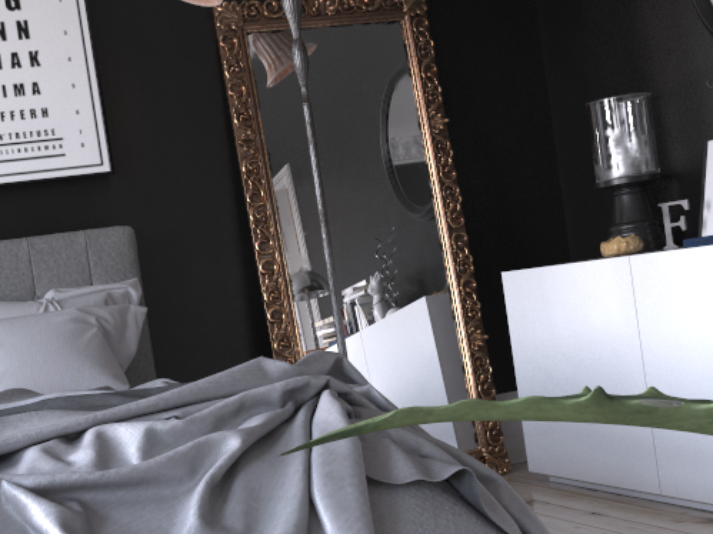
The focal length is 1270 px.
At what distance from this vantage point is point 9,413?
9.52 ft

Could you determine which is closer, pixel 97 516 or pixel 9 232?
pixel 97 516

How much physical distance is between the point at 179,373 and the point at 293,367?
233 cm

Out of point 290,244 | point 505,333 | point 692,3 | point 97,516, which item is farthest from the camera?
point 505,333

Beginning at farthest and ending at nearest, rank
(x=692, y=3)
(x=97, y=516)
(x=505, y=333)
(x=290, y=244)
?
1. (x=505, y=333)
2. (x=290, y=244)
3. (x=692, y=3)
4. (x=97, y=516)

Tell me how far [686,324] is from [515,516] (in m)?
1.55

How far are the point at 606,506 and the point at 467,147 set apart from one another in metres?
1.95

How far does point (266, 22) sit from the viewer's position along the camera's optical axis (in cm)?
549

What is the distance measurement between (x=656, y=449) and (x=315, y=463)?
2.14m

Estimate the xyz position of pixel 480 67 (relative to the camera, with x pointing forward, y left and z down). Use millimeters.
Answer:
(5927, -565, -909)

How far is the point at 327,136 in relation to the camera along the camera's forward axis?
5.54 m

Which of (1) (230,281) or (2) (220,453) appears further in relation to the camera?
(1) (230,281)

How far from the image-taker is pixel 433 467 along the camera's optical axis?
2761 millimetres

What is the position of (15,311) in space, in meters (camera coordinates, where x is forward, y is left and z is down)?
(4.73, 1.29, 0.17)

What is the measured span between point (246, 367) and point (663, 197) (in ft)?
9.18

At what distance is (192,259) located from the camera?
5.36 meters

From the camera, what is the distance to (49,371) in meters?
4.33

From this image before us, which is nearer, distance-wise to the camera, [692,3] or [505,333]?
[692,3]

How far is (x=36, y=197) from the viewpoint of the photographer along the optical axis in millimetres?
5144

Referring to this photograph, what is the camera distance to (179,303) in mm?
5332

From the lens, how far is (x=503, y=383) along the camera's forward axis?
587 centimetres

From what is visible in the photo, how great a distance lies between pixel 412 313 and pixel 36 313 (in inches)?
65.7

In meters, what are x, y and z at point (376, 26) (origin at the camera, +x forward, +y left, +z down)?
(5.71, -0.08, -1.06)
